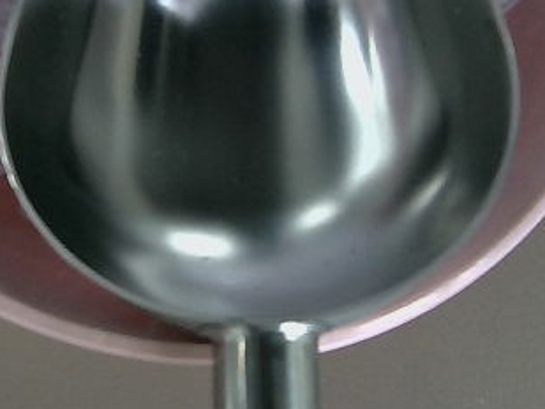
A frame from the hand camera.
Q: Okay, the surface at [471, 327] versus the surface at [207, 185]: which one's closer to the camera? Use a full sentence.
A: Between the surface at [207, 185] and the surface at [471, 327], the nearer to the camera turns out to be the surface at [207, 185].
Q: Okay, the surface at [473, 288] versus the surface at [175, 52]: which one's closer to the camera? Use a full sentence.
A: Between the surface at [175, 52] and the surface at [473, 288], the nearer to the camera turns out to be the surface at [175, 52].
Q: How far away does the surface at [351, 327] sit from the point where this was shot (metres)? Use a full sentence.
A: From the lens, the surface at [351, 327] is about 0.153 m away.
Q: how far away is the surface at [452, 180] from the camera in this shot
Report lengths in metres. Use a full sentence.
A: The surface at [452, 180] has a depth from the camera of 0.163 m.
